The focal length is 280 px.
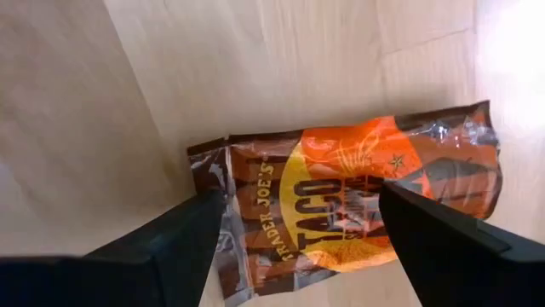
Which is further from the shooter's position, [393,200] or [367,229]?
[367,229]

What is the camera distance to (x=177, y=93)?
0.345 feet

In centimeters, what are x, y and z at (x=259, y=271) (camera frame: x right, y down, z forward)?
(-0.6, 5.4, 12.7)

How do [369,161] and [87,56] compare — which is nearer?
[87,56]

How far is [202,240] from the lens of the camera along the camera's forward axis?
0.087 m

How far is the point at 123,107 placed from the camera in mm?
101

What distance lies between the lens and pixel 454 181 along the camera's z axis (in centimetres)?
12.4

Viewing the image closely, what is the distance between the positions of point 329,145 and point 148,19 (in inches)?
3.18

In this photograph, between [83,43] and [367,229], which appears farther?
[367,229]

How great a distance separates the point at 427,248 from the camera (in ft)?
0.255

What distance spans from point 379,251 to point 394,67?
0.283 feet

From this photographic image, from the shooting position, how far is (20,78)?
90 mm

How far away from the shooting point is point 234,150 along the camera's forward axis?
0.356ft

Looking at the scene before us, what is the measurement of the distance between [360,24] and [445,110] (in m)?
0.053

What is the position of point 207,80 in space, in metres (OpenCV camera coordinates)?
(-0.025, -0.028, 0.107)

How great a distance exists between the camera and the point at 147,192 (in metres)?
0.112

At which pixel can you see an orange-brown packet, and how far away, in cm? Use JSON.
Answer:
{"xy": [358, 196], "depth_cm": 11.9}
